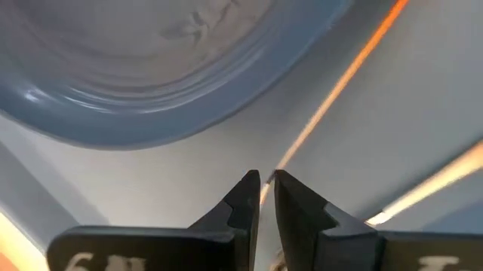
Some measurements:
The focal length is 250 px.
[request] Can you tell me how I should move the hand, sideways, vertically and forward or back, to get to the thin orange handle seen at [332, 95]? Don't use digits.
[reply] Right: three centimetres, up: four centimetres, forward: one centimetre
